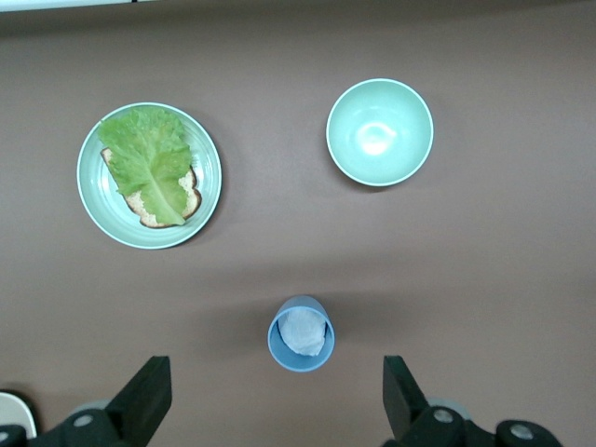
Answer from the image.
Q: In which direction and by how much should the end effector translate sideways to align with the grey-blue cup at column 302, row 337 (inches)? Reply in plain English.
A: Centering the tool tip on the grey-blue cup at column 302, row 337 calls for a sideways translation of 0.4 inches to the right.
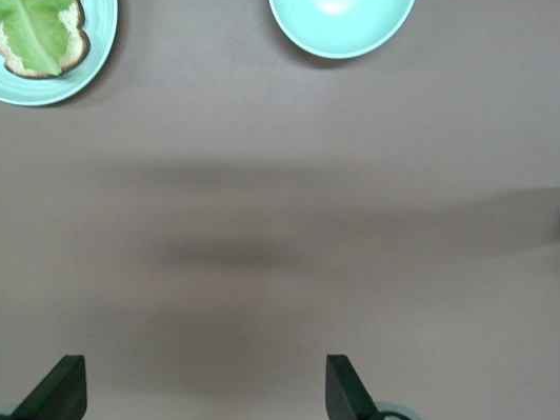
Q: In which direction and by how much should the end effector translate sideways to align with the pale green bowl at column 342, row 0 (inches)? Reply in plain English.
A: Centering the tool tip on the pale green bowl at column 342, row 0 calls for a sideways translation of 4.7 inches to the right.
